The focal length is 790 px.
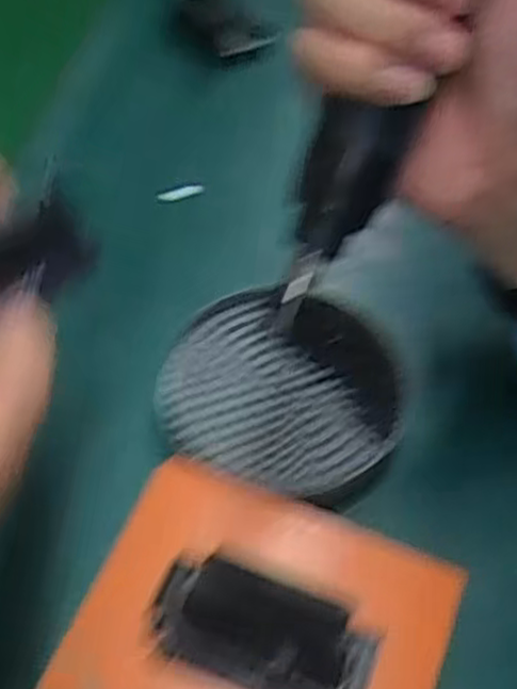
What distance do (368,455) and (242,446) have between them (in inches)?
2.29

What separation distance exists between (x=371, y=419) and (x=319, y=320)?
5.6 cm

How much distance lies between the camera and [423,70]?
0.238 metres

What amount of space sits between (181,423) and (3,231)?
137 mm

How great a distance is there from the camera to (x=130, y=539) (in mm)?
320

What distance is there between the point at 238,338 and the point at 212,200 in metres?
0.115

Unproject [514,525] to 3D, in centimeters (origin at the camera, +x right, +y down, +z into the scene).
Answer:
(11.6, 8.2, 35.0)

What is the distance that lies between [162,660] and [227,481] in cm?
8.1

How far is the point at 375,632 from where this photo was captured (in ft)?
1.004

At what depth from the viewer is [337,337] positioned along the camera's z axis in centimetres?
39.0

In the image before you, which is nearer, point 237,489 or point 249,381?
point 237,489

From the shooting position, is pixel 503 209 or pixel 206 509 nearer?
pixel 503 209

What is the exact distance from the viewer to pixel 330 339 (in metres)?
0.390

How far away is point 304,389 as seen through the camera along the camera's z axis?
37.9cm

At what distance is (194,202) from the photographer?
0.467 meters

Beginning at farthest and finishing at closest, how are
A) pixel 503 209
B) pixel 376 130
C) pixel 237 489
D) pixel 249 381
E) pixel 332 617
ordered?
pixel 249 381
pixel 237 489
pixel 332 617
pixel 503 209
pixel 376 130

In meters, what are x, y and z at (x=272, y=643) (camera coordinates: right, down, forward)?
(0.006, 0.121, 0.311)

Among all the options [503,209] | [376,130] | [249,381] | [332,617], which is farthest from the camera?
[249,381]

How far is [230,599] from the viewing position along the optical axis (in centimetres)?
31.5

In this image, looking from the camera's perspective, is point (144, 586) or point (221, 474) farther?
point (221, 474)

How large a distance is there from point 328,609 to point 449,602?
0.050 meters

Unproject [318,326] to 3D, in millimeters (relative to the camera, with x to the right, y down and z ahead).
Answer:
(29, -9, 390)

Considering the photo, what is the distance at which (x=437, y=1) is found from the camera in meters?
0.232
